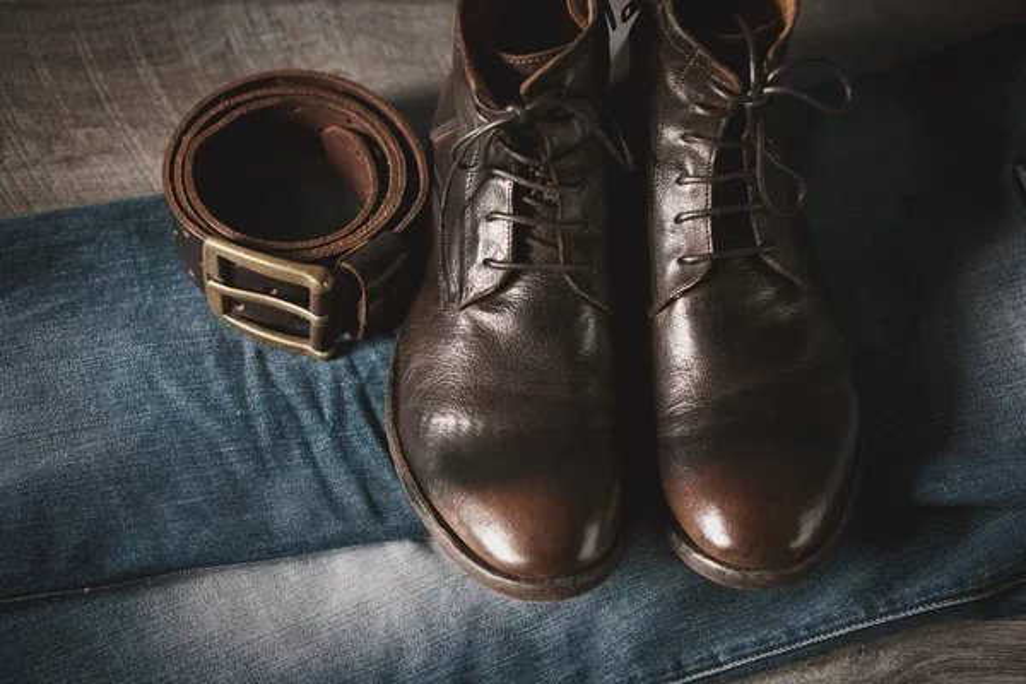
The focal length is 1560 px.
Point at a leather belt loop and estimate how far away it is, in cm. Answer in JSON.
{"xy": [284, 257], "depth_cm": 72.3}
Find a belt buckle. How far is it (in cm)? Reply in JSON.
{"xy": [272, 272], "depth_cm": 70.9}
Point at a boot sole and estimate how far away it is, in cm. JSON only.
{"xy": [464, 551], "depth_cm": 67.4}
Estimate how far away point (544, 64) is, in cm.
67.4
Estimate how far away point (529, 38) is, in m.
0.735
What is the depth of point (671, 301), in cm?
70.1
